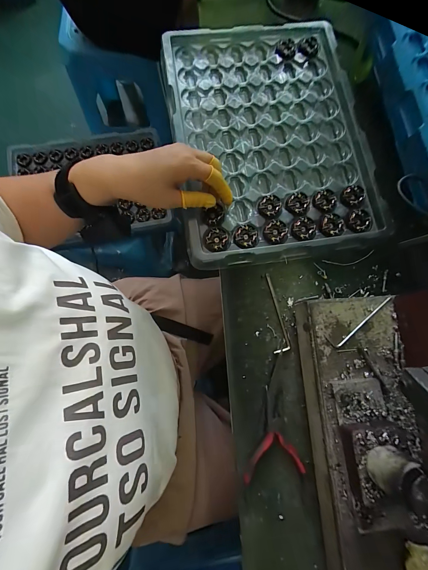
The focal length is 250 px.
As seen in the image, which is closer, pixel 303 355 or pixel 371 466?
pixel 371 466

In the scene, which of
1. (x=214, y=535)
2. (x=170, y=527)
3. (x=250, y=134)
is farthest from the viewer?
(x=214, y=535)

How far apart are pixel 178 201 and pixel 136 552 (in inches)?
29.39

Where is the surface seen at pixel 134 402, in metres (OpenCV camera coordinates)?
(-0.073, 0.108, 0.230)

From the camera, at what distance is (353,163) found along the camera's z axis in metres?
0.358

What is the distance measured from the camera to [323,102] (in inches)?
15.21

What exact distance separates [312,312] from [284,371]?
8.7 cm

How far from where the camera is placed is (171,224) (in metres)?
0.608

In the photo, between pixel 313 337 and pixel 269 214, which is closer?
pixel 313 337

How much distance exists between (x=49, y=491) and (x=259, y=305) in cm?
25.7

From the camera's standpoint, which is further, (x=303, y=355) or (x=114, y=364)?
(x=303, y=355)

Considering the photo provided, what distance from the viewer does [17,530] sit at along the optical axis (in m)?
0.145

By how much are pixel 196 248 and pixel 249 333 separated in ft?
0.423

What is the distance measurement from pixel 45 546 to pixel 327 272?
1.179 feet

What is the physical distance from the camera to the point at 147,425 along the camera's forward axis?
242 millimetres

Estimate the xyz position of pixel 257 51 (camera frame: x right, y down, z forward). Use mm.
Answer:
(69, -373, 399)

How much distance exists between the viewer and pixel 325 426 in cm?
25.6

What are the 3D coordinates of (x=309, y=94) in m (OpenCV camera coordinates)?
(0.146, -0.292, 0.384)

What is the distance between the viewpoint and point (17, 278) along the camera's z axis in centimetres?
19.3

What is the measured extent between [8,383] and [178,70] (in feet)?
1.553

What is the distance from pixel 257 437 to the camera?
0.292 meters

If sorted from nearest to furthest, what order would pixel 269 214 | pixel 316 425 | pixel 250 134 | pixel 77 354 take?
pixel 77 354, pixel 316 425, pixel 269 214, pixel 250 134

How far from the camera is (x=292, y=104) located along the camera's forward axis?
384 mm
